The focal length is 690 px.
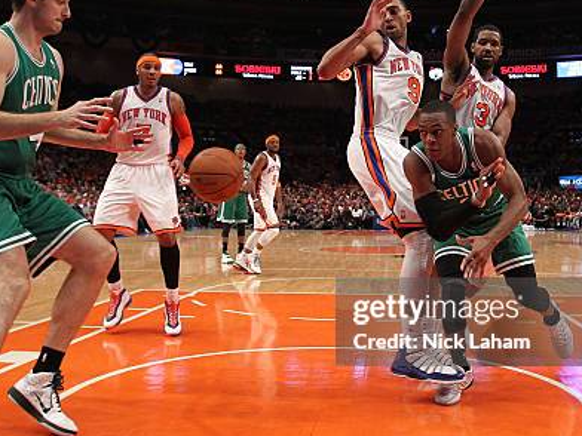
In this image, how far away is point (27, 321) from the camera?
6.09 meters

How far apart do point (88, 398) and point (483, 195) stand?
95.7 inches

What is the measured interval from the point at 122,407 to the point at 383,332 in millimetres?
2916

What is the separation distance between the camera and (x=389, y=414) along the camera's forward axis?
141 inches

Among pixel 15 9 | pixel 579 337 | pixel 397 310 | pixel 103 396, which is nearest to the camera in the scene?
pixel 15 9

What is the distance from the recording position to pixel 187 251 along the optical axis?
50.9ft

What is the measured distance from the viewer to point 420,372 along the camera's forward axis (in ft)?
12.8

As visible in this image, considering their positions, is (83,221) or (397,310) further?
(397,310)

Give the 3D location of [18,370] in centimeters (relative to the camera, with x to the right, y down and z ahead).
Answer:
(-174, 97, 434)

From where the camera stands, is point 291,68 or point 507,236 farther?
point 291,68

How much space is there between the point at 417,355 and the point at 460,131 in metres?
1.30

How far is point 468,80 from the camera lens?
466 cm

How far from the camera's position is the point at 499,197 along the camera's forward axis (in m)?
4.42

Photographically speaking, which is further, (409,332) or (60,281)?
(60,281)

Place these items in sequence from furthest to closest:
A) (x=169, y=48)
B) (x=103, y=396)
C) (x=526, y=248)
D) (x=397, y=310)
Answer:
(x=169, y=48) > (x=397, y=310) > (x=526, y=248) > (x=103, y=396)

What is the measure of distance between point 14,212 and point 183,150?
2.91m

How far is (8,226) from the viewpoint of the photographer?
2.86 meters

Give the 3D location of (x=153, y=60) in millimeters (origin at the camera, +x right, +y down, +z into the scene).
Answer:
(-1136, -1307, 5695)

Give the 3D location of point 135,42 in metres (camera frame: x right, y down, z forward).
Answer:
(-7.29, -8.26, 32.32)

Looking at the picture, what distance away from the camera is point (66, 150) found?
29.7 m

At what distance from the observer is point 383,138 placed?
14.9 ft

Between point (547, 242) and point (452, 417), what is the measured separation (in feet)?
55.9

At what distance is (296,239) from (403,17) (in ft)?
57.1
